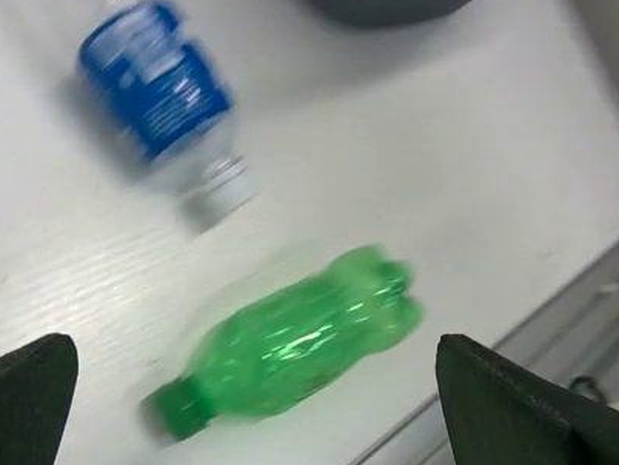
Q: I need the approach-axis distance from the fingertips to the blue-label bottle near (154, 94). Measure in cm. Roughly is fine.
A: 19 cm
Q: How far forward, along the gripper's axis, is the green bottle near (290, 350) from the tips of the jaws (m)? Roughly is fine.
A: 0.10 m
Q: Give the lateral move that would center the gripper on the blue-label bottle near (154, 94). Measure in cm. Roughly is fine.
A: 6 cm to the left
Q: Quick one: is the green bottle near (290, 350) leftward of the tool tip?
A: No
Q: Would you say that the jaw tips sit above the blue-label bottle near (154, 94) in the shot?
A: No
